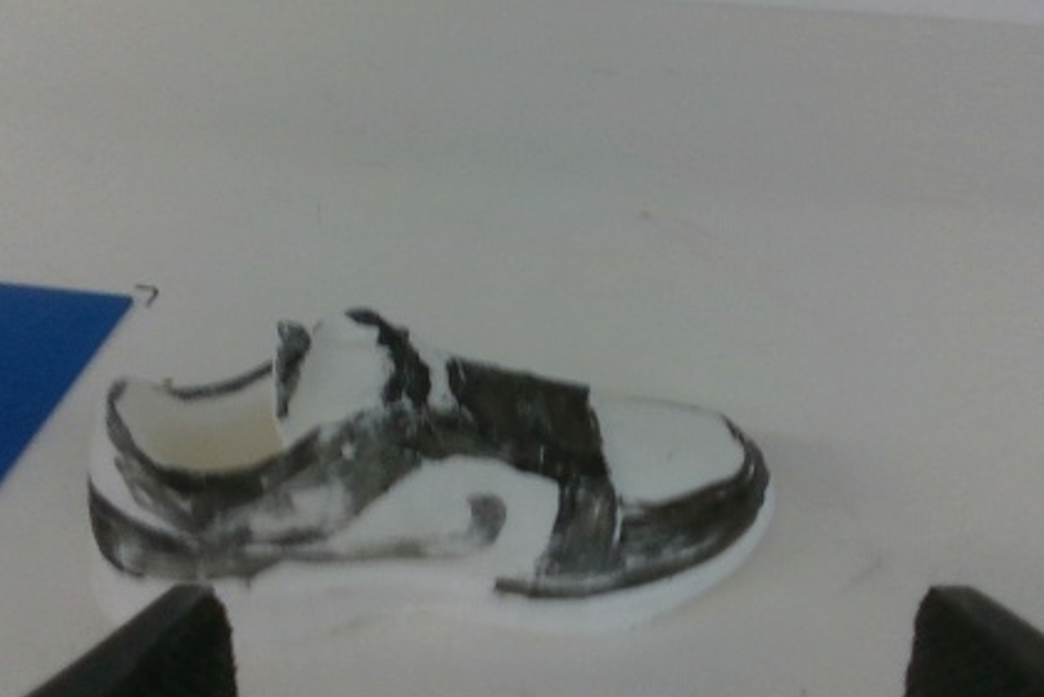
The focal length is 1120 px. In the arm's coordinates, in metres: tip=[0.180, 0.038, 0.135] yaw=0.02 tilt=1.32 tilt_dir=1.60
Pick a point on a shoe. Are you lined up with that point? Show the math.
Shoe: pixel (398, 460)
Going straight down, the gripper lands: below the picture
Gap right in the picture: about -0.037 m
Gap up in the picture: about 0.127 m
Picture right, in the arm's axes = (cos(yaw), sin(yaw)) = (cos(0.02), sin(0.02)) = (1.000, 0.020)
Picture up, in the arm's axes = (-sin(yaw), cos(yaw)) = (-0.020, 1.000)
Move = gap right * picture right + gap up * picture up = -0.037 * (1.000, 0.020) + 0.127 * (-0.020, 1.000) = (-0.040, 0.126) m
Goal = tip + move = (0.180, 0.038) + (-0.040, 0.126) = (0.140, 0.164) m
Length of the move = sqrt((-0.040)^2 + 0.126^2) = 0.132 m
Lined up (within 0.02 m)? 0.132 >= 0.02, so no
